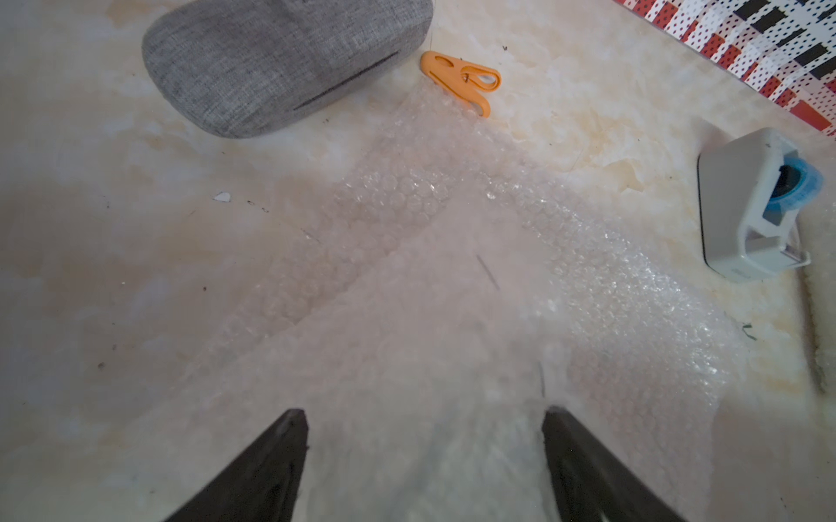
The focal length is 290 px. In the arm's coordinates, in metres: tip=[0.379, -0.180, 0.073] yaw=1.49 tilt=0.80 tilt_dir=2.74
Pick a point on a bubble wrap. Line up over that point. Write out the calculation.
Bubble wrap: pixel (460, 303)
Spot straight below the gripper: (384, 396)
Offset right in the picture ~ 0.044 m
Offset up in the picture ~ 0.046 m
Picture right, in the arm's axes = (cos(yaw), sin(yaw)) = (cos(1.49), sin(1.49)) = (0.081, 0.997)
Picture up, in the arm's axes = (-sin(yaw), cos(yaw)) = (-0.997, 0.081)
Move = offset right * picture right + offset up * picture up = 0.044 * (0.081, 0.997) + 0.046 * (-0.997, 0.081) = (-0.042, 0.048) m
New position = tip + move = (0.379, -0.180) + (-0.042, 0.048) = (0.337, -0.132) m
Distance to move = sqrt((-0.042)**2 + 0.048**2) = 0.064 m
Lined up already (within 0.02 m)? 0.064 >= 0.02, so no
